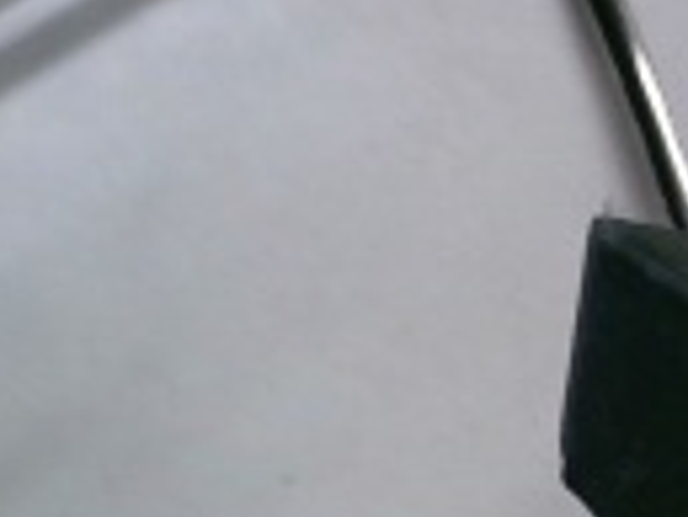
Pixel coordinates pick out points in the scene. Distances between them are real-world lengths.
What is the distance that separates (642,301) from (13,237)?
0.105 m

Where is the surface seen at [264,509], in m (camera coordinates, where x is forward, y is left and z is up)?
(0.170, 0.012, -0.036)

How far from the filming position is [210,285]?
0.181 meters

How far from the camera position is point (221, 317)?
17.9cm

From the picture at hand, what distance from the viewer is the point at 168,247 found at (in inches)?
7.10

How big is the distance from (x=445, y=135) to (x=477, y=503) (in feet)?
0.205

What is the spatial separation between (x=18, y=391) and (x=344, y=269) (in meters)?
0.056

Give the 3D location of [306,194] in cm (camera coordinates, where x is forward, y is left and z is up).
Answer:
(19.3, 0.7, 1.1)

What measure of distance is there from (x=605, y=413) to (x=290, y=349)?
0.281ft

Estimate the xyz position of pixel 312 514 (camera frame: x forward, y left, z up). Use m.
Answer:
(0.172, 0.005, -0.037)

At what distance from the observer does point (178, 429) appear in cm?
17.0

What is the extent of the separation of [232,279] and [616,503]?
0.299ft

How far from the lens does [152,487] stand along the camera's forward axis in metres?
0.165

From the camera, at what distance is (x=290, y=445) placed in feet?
0.575

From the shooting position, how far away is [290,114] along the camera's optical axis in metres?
0.198

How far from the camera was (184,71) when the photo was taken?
193mm

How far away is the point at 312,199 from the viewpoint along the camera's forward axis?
0.193m

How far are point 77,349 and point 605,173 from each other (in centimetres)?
10.0

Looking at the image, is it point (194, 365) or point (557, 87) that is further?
point (557, 87)
